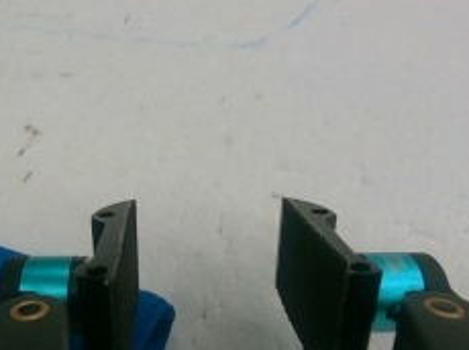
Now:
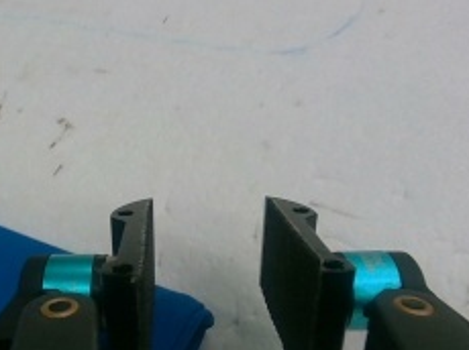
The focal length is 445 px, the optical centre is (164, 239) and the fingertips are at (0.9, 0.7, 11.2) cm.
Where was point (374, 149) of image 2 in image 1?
[332, 138]
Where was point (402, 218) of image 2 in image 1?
[360, 204]
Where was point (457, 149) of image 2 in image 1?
[412, 133]
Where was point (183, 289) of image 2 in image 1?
[151, 287]
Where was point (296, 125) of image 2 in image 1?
[257, 117]
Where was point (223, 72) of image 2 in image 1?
[184, 69]
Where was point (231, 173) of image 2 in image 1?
[195, 170]
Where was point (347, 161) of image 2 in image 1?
[307, 151]
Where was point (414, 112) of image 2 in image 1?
[371, 99]
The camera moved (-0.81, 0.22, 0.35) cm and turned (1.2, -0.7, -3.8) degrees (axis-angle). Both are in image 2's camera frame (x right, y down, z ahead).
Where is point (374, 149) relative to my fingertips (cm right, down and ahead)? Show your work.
In image 1: (332, 138)
Lens distortion: small
Corrected for the turn = (332, 138) rotated by (-1.2, 0.7, 3.8) degrees = (344, 159)
Parallax in x = 344 − 374 = -30 px
Pixels from centre = 344 − 164 = 180 px
Depth = (focal length × move right − pixels from centre × move ahead) ÷ parallax = (445 × (-0.81) − 180 × 0.35) ÷ (-30) = (-360.45 − 63) ÷ (-30) = -423.45 ÷ (-30) = 14.1 cm
Right of the camera = (x − centre x) × depth ÷ focal length = (374 − 164) × 14.1 ÷ 445 = 6.7 cm
Down from the camera = (y − centre y) × depth ÷ focal length = (149 − 239) × 14.1 ÷ 445 = -2.9 cm
Offset = (right, down, depth) − fingertips = (6.7, -2.9, 14.1) − (0.9, 0.7, 11.2) = (5.8, -3.6, 2.9) cm
Is that point where the fingertips would close? no
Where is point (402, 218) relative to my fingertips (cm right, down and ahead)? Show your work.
In image 1: (360, 204)
Lens distortion: small
Corrected for the turn = (360, 204) rotated by (-1.2, 0.7, 3.8) degrees = (368, 226)
Parallax in x = 368 − 402 = -34 px
Pixels from centre = 368 − 164 = 204 px
Depth = (focal length × move right − pixels from centre × move ahead) ÷ parallax = (445 × (-0.81) − 204 × 0.35) ÷ (-34) = (-360.45 − 71.4) ÷ (-34) = -431.85 ÷ (-34) = 12.7 cm
Right of the camera = (x − centre x) × depth ÷ focal length = (402 − 164) × 12.7 ÷ 445 = 6.8 cm
Down from the camera = (y − centre y) × depth ÷ focal length = (218 − 239) × 12.7 ÷ 445 = -0.6 cm
Offset = (right, down, depth) − fingertips = (6.8, -0.6, 12.7) − (0.9, 0.7, 11.2) = (5.9, -1.3, 1.5) cm
Is that point where the fingertips would close? no
